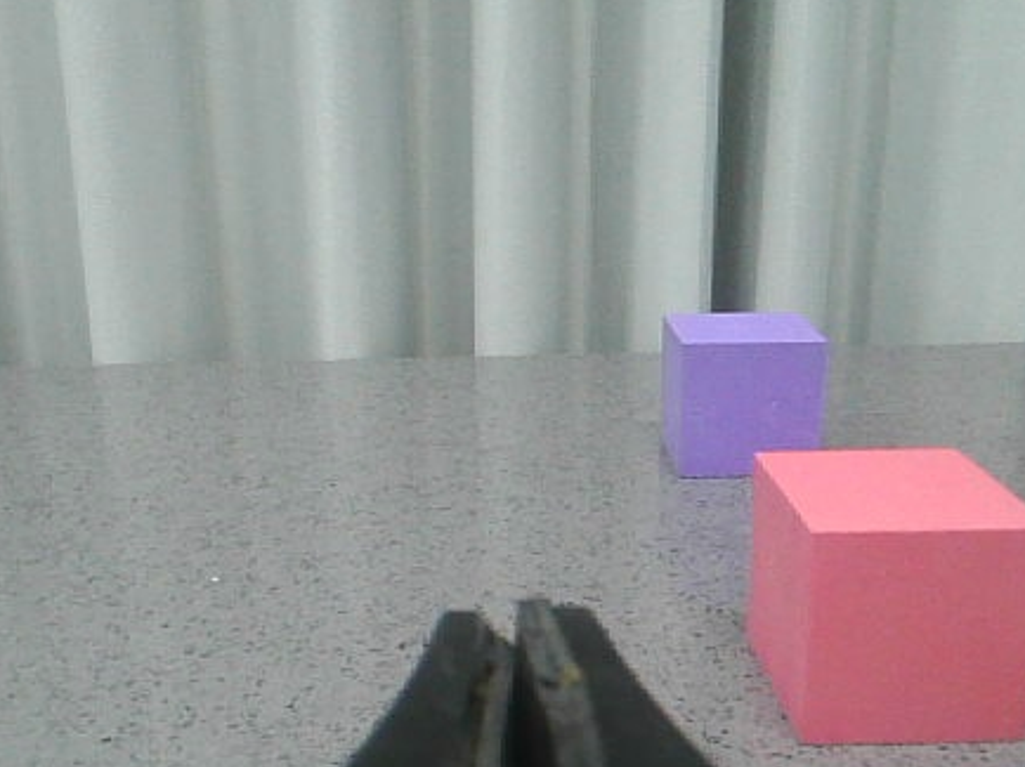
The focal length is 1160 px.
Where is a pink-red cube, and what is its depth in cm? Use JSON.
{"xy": [898, 579], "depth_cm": 28.8}
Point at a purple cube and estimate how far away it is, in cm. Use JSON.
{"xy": [747, 374], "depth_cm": 48.4}
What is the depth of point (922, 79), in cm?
71.4
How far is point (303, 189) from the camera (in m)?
0.69
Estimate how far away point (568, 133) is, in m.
0.69
